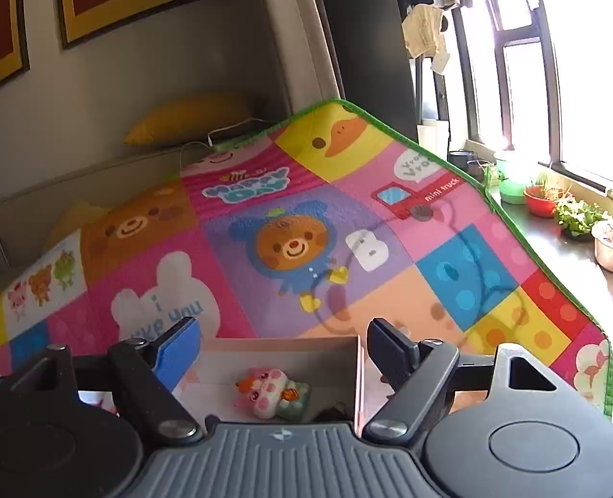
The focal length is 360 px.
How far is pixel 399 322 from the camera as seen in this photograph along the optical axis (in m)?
0.381

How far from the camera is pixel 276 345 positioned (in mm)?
323

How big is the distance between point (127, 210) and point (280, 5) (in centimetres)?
45.2

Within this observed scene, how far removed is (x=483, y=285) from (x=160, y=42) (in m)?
1.254

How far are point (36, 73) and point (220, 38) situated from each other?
0.826 m

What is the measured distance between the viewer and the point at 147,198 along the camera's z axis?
54.3 cm

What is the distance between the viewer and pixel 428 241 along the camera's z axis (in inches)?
15.96

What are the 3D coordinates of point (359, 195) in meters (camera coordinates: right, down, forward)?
(0.071, -0.072, 0.473)

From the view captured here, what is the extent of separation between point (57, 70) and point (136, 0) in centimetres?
43.4

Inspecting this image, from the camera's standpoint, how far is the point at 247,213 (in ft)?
1.521

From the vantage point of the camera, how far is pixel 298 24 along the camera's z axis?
0.553 metres

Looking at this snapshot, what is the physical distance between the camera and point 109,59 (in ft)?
3.453

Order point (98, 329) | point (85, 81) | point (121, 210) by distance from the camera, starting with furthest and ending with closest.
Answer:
point (85, 81), point (121, 210), point (98, 329)

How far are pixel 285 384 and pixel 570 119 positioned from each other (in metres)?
2.607

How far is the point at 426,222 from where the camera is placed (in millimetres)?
413

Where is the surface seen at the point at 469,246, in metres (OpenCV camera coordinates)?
(0.197, -0.002, 0.401)

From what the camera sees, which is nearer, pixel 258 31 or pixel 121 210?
pixel 121 210

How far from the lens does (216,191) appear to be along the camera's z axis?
21.51 inches

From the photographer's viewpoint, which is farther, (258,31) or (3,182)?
(3,182)

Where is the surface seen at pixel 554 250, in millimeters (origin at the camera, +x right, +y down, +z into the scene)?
(1240, 17, 1475)

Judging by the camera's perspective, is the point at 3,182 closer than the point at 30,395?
No

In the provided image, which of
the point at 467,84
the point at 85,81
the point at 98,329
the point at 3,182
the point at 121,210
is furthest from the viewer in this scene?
the point at 467,84

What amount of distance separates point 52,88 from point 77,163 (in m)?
0.354
